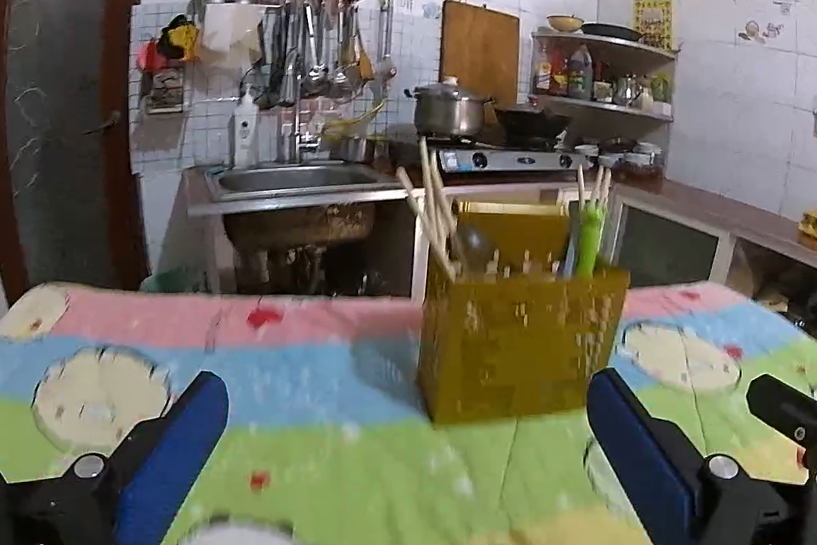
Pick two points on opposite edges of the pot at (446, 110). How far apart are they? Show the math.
Real span: about 23.1 cm
Opposite edges: (416, 105), (484, 108)
Span in the image = sqrt((484 - 416)^2 + (108 - 105)^2) = 68 px
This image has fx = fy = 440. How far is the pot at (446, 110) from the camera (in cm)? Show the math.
Distance from the camera = focal length * real span / span in the image = 440 * 23.1 / 68 = 149.5 cm
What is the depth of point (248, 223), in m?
1.097
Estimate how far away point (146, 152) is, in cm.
129.4
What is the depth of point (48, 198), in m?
1.164
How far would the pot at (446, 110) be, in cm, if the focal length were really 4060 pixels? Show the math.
Distance from the camera = focal length * real span / span in the image = 4060 * 23.1 / 68 = 1379.2 cm
